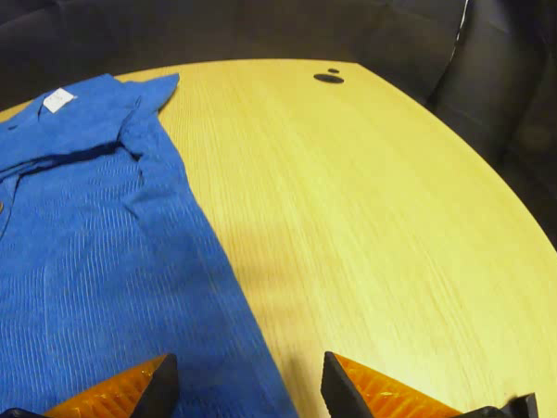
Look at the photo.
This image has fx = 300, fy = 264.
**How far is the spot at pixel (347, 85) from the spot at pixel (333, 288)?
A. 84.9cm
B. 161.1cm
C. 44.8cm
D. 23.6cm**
C

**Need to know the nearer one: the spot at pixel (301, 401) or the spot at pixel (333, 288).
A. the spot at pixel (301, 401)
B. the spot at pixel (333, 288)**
A

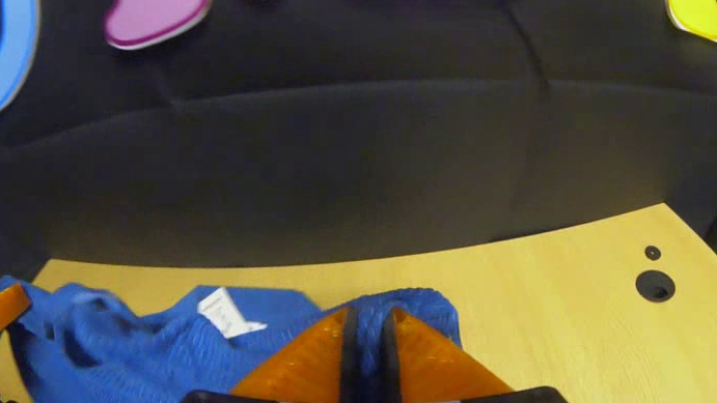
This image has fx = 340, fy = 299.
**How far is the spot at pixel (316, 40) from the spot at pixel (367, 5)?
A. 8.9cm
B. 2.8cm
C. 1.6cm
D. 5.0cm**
D

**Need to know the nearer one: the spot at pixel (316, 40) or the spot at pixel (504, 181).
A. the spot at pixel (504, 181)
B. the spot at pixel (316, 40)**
B

